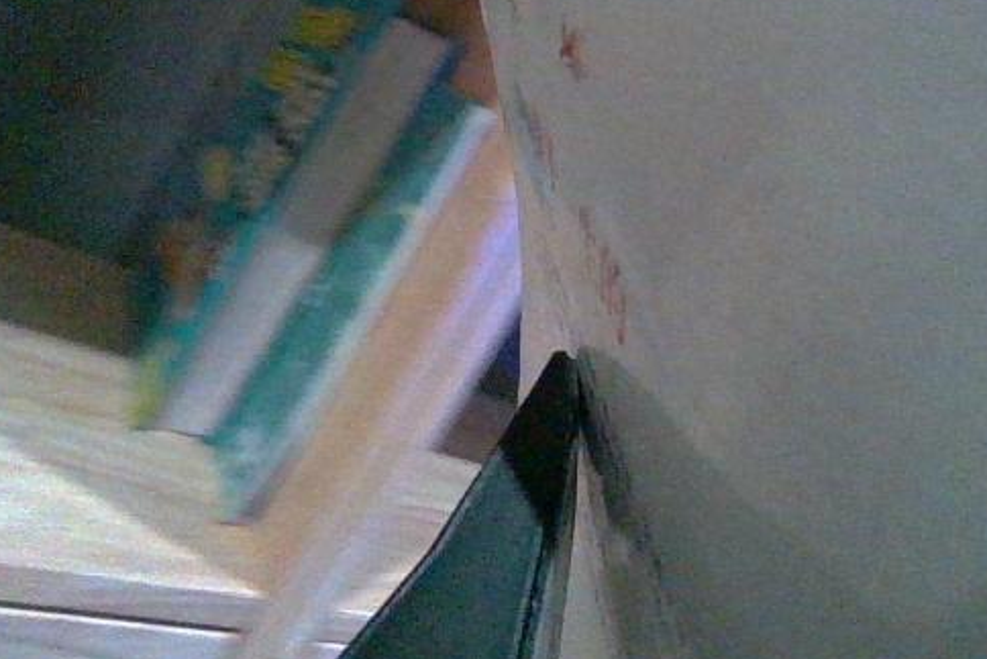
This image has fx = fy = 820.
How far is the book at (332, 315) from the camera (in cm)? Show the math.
Physical size: about 22.0 cm
Edge pixels: (222, 490), (467, 102)
Size in pixels = sqrt((467 - 222)^2 + (490 - 102)^2) = 459 px
Depth = focal length * physical size / size in pixels = 820 * 22.0 / 459 = 39.3 cm
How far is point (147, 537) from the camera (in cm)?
34.0
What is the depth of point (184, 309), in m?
0.44
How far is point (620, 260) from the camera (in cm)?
7.8
